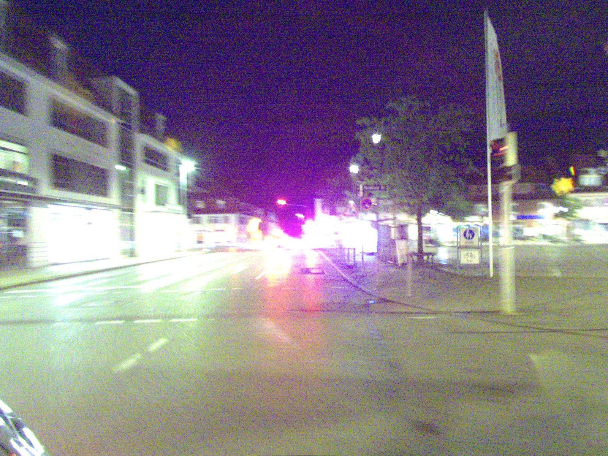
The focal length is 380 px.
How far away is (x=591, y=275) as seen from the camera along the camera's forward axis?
1032 cm

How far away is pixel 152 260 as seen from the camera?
26.3 meters

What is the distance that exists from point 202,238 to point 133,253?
39.9 meters

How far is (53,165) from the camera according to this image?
2230cm

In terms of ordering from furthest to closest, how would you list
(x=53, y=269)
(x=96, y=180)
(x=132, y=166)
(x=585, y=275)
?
(x=132, y=166) > (x=96, y=180) > (x=53, y=269) > (x=585, y=275)

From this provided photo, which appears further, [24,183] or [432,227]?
[432,227]

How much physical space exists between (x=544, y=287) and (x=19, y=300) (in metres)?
13.4

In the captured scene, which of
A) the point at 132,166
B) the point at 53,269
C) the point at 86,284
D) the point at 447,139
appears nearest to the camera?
the point at 86,284

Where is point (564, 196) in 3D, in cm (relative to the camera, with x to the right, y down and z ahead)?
(2865, -338, 4150)

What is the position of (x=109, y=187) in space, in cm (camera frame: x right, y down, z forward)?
(-1429, -289, 2792)

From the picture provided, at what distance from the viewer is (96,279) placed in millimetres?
15630

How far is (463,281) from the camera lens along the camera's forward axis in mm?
10597

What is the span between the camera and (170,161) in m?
39.5

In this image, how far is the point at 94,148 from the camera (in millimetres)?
26050

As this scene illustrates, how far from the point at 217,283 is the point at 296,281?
2.59m

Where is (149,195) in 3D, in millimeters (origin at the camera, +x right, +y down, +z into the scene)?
(-14005, -2874, 34398)

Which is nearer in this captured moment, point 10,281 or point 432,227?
point 10,281

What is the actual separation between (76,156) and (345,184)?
28.7m

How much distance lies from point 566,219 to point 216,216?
55.3 metres

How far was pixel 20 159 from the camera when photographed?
2152 cm

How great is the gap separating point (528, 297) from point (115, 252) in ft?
92.0

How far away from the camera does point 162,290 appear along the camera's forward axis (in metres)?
11.1
